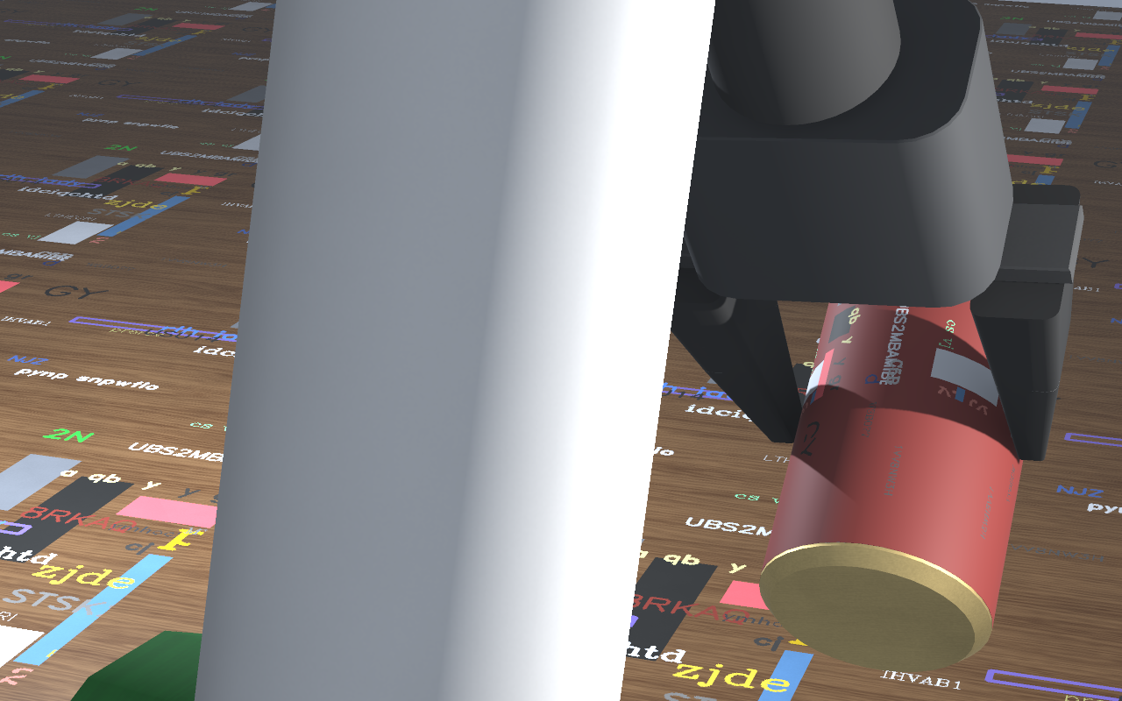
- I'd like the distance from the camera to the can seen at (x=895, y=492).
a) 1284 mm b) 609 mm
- b
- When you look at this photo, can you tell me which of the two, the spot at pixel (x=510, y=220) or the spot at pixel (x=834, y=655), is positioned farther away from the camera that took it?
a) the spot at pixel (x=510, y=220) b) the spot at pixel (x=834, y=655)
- b
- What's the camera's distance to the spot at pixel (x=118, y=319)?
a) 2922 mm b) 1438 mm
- b
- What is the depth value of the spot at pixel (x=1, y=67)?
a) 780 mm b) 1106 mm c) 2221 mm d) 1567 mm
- c
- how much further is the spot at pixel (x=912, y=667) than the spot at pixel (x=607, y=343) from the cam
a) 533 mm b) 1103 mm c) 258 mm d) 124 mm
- c
